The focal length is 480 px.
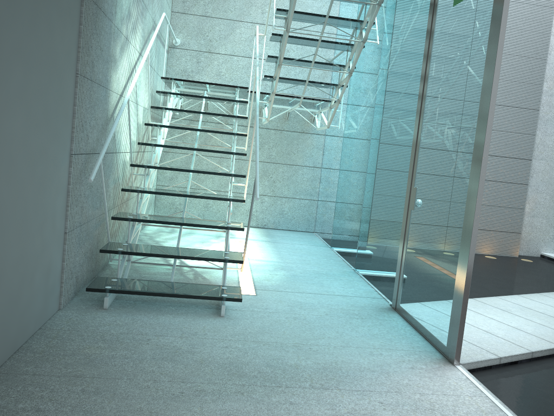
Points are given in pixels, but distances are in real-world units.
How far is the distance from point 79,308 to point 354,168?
2.71m

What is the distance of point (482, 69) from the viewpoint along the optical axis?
7.61 ft

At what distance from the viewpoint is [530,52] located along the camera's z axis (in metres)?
5.88

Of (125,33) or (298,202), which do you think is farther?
(298,202)

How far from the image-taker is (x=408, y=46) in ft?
11.0

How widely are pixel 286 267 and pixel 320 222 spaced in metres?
1.77

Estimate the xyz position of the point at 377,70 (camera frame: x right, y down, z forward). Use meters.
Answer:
(0.84, -1.01, 4.01)

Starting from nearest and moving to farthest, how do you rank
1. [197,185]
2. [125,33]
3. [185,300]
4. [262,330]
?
[262,330]
[185,300]
[125,33]
[197,185]

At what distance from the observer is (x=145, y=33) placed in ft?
13.4

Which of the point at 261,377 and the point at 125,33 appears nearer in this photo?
the point at 261,377

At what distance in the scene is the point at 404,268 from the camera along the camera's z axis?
3.02m

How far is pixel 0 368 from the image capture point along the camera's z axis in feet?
5.99

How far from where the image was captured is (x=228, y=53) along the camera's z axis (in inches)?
223

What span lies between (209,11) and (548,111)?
14.6ft

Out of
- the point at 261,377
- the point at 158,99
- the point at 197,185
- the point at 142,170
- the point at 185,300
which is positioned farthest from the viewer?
the point at 197,185

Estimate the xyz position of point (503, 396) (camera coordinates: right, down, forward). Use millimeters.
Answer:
(1025, 926, 2165)

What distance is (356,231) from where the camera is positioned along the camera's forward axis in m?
4.17

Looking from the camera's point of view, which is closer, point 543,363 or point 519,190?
point 543,363

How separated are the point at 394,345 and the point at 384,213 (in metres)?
1.22

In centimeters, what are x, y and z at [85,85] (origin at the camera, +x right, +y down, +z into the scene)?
(-101, -56, 254)

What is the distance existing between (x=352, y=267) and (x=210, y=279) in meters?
1.39

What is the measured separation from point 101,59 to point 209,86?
1.96 metres

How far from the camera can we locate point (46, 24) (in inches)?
77.6
